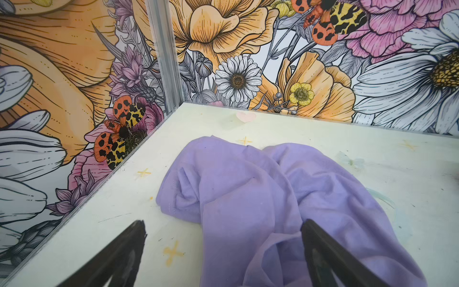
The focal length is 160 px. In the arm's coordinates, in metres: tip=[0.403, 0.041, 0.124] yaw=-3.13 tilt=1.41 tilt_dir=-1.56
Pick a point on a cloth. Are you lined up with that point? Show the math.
Cloth: at (251, 192)
Going straight down, the gripper lands at: (222, 282)
Gap right in the image ≈ 0.034 m
Gap up in the image ≈ 0.075 m
Image right, in the arm's axes = (cos(yaw), sin(yaw)) = (cos(-3.13), sin(-3.13)) = (-1.000, -0.012)
Image up, in the arm's axes = (-sin(yaw), cos(yaw)) = (0.012, -1.000)
Move = gap right × image right + gap up × image up = 0.034 × (-1.000, -0.012) + 0.075 × (0.012, -1.000) = (-0.033, -0.075) m
New position = tip + move = (0.403, 0.041) + (-0.033, -0.075) = (0.370, -0.034) m
Distance to move = √((-0.033)² + (-0.075)²) = 0.082 m
Lined up (within 0.02 m)? 0.082 ≥ 0.02, so no
